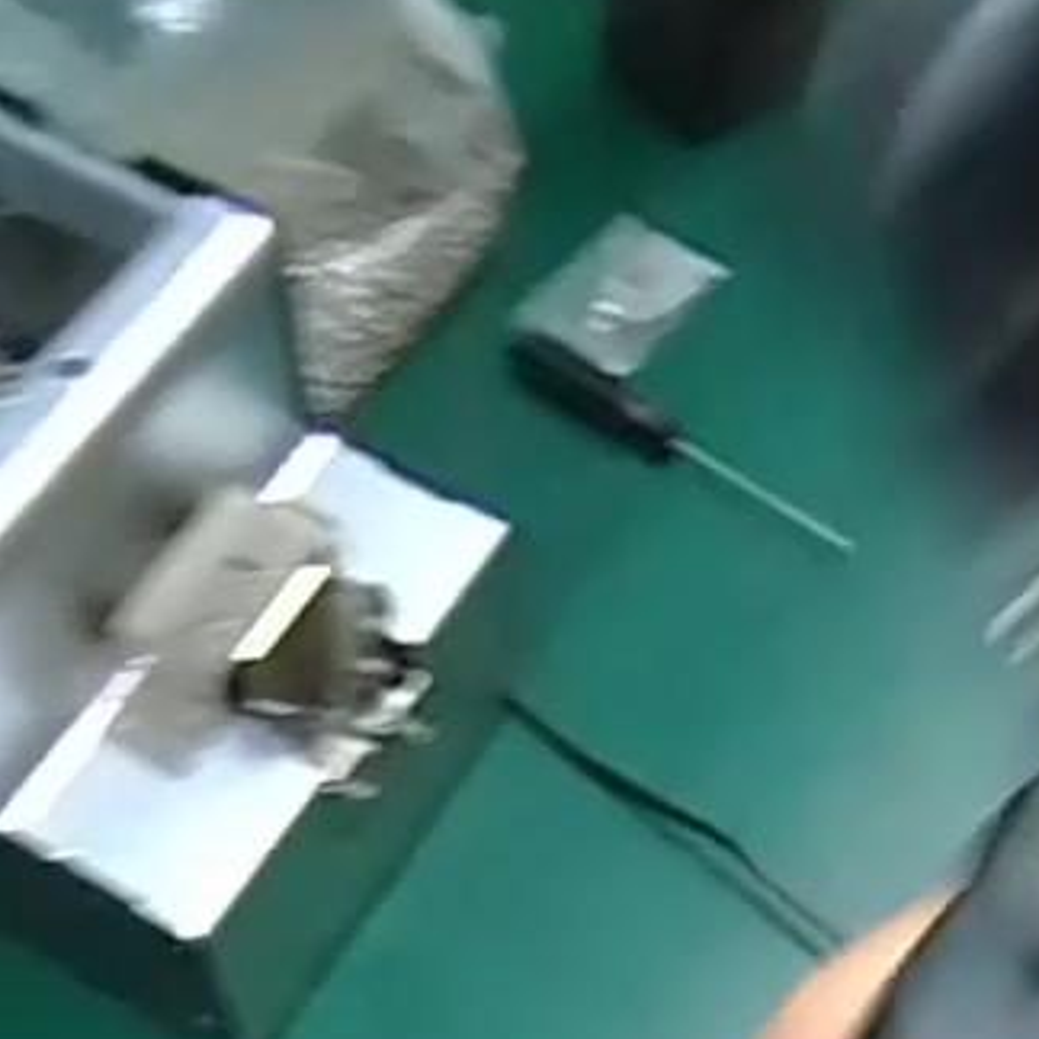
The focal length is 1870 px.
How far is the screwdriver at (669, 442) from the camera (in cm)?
53.4
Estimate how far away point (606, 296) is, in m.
0.560
